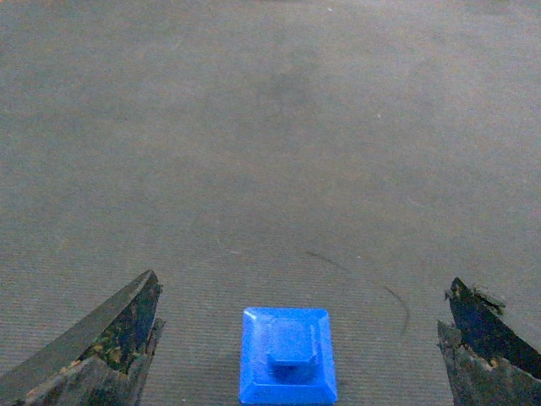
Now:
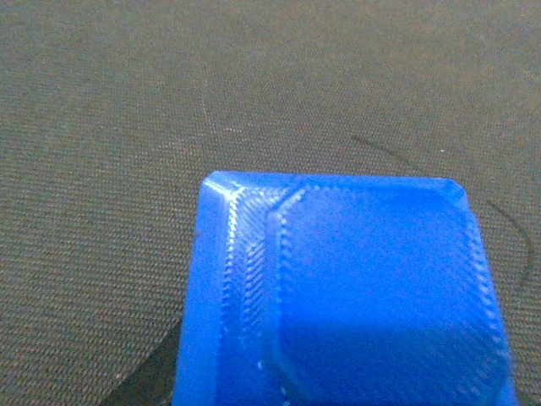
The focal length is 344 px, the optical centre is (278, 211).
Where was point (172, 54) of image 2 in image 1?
[194, 203]
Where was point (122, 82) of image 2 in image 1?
[166, 225]
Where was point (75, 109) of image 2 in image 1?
[141, 244]
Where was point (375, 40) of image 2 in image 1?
[319, 184]
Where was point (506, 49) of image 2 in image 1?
[400, 185]
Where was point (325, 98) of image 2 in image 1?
[289, 227]
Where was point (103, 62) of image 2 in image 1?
[154, 212]
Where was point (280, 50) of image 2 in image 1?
[260, 196]
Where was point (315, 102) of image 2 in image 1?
[283, 231]
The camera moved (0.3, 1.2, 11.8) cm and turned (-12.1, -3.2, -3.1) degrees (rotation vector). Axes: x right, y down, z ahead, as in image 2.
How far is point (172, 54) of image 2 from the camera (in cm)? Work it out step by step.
Match in image 1: (194, 203)
Lens distortion: small
Corrected for the turn = (194, 203) rotated by (12.1, 3.2, 3.1) degrees = (215, 125)
Disparity in y = 125 - 54 = 71 px
Pixels from centre = 125 - 211 = -86 px
Depth = (focal length × move down - pixels from centre × move ahead) / disparity = (344 × 1.2 - (-86) × 11.8) / 71 = (412.8 - (-1014.8)) / 71 = 1427.6 / 71 = 20.1 cm
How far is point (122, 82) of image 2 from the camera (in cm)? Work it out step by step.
Match in image 1: (166, 225)
Lens distortion: small
Corrected for the turn = (166, 225) rotated by (12.1, 3.2, 3.1) degrees = (187, 147)
Disparity in x = 187 - 122 = 65 px
Pixels from centre = 187 - 278 = -91 px
Depth = (focal length × move right - pixels from centre × move ahead) / disparity = (344 × 0.3 - (-91) × 11.8) / 65 = (103.2 - (-1073.8)) / 65 = 1177 / 65 = 18.1 cm
